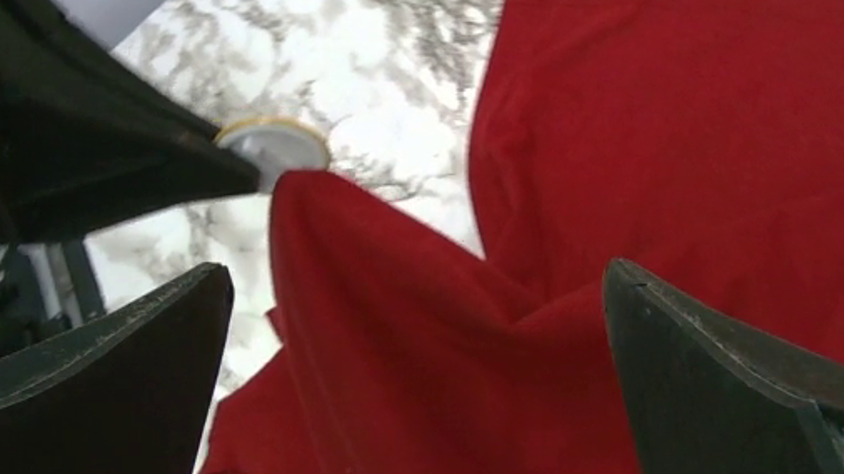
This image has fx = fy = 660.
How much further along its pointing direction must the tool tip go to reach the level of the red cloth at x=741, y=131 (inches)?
about 5.9 inches
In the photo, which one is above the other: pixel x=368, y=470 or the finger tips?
the finger tips
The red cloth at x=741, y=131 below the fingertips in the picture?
no
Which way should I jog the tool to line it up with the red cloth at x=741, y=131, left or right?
right
